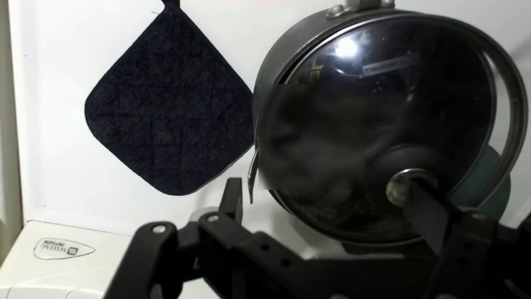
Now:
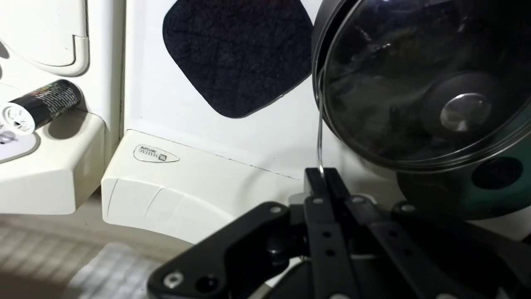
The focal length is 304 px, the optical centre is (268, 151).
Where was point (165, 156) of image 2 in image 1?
[76, 249]
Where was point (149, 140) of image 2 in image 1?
[55, 232]
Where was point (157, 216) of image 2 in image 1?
out of view
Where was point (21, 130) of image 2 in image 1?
out of view
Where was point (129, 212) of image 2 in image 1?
out of view
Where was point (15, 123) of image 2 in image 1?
out of view
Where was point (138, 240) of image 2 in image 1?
out of view
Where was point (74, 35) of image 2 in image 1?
out of view
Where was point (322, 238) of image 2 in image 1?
on the gripper
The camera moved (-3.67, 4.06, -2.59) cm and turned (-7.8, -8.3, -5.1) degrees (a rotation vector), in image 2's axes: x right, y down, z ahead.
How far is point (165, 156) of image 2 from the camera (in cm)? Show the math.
Same point in image 1: (76, 249)
Lens distortion: small
Corrected for the turn = (76, 249) rotated by (7.8, 8.3, 5.1) degrees = (132, 186)
Disparity in x = 132 − 165 = -33 px
Pixels from centre = 132 − 268 = -136 px
Depth = (focal length × move right − pixels from centre × move ahead) / disparity = (304 × (-3.67) − (-136) × (-2.59)) / (-33) = (-1115.68 − 352.24) / (-33) = -1467.92 / (-33) = 44.5 cm
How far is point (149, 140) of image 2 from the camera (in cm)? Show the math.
Same point in image 1: (55, 232)
Lens distortion: small
Corrected for the turn = (55, 232) rotated by (7.8, 8.3, 5.1) degrees = (115, 169)
Disparity in x = 115 − 149 = -34 px
Pixels from centre = 115 − 268 = -153 px
Depth = (focal length × move right − pixels from centre × move ahead) / disparity = (304 × (-3.67) − (-153) × (-2.59)) / (-34) = (-1115.68 − 396.27) / (-34) = -1511.95 / (-34) = 44.5 cm
